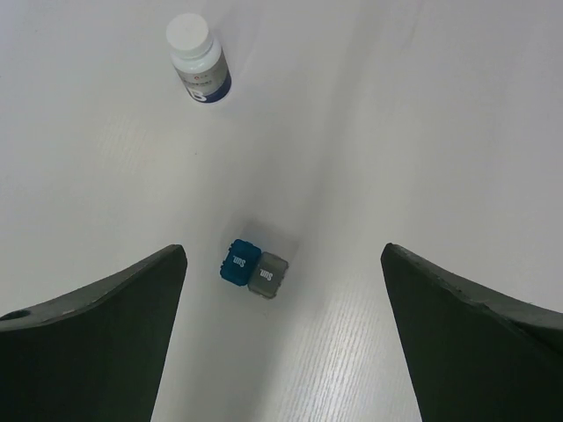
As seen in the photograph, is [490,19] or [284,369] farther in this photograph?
[490,19]

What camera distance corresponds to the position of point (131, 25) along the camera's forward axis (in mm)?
404

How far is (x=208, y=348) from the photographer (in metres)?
0.326

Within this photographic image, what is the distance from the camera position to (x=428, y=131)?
0.362 metres

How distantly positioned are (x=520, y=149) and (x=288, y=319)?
29.5 centimetres

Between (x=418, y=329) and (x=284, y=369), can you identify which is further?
(x=284, y=369)

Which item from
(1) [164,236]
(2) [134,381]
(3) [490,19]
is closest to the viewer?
(2) [134,381]

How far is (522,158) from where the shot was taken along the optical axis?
0.351 metres

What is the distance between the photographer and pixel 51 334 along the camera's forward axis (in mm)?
66

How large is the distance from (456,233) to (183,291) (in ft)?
0.904

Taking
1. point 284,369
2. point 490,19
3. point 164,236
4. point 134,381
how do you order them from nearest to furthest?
point 134,381 → point 284,369 → point 164,236 → point 490,19

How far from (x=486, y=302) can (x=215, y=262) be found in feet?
0.939

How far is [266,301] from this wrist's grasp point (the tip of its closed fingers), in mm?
197

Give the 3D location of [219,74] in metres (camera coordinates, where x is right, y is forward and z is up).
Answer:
(-0.065, 0.340, 0.138)

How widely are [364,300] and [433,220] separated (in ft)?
0.347

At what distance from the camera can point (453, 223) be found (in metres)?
0.341

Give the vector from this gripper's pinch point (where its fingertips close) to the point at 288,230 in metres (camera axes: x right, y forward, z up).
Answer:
(0.005, 0.197, -0.001)

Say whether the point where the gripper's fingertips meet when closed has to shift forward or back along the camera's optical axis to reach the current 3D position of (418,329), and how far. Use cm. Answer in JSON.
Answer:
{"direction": "back", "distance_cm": 3.7}

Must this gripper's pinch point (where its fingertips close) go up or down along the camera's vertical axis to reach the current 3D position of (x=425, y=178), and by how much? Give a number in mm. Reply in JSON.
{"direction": "up", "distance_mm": 52}

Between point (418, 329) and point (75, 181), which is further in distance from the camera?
point (75, 181)

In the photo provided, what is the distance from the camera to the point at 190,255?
13.59 inches

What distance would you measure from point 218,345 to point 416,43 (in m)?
0.385

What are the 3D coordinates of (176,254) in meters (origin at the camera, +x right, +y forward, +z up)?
(-0.044, 0.139, -0.017)

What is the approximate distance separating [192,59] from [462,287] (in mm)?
297

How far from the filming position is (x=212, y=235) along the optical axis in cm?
34.8

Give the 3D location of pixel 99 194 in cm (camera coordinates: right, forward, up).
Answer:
(-19.7, 36.2, 2.0)

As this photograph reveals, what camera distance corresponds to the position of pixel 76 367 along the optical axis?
74mm
